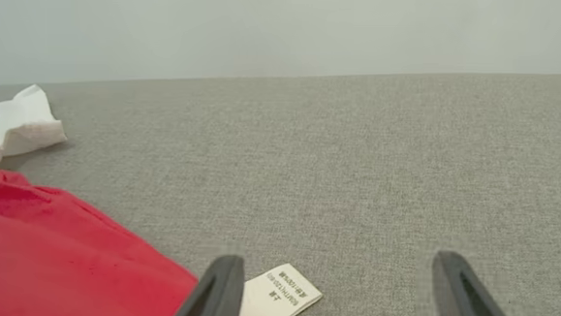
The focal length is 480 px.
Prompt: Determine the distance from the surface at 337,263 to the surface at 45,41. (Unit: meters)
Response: About 0.629 meters

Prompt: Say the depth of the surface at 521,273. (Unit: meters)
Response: About 0.178 meters

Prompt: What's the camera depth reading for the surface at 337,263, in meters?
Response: About 0.203 meters

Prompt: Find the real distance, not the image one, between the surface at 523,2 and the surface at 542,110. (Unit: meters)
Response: About 0.266 meters

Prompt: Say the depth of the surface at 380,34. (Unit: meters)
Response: About 0.575 meters

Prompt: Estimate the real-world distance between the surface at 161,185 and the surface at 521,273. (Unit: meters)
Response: About 0.193 meters

